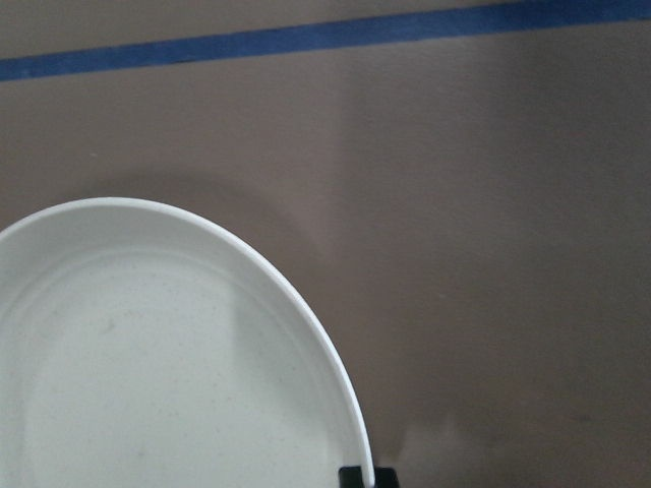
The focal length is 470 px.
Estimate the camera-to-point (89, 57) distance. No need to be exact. Approximately 204 mm.
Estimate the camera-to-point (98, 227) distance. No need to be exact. Approximately 187 mm.
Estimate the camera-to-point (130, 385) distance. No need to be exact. Approximately 201 mm.
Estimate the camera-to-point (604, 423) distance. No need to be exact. Approximately 162 mm.
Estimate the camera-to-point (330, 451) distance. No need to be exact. Approximately 175 mm.
